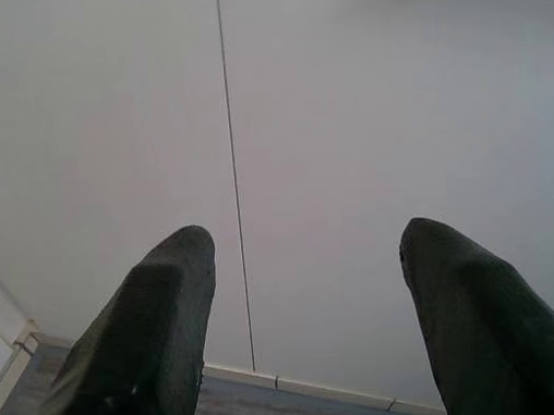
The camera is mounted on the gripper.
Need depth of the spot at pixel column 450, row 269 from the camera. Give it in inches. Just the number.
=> 3.1
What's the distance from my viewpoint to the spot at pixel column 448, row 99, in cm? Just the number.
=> 31.0
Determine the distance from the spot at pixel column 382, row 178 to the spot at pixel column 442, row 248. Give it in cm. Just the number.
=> 30.2
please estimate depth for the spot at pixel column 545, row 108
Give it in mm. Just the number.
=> 299
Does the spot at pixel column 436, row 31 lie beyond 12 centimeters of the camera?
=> Yes
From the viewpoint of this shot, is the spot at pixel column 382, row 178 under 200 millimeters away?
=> No
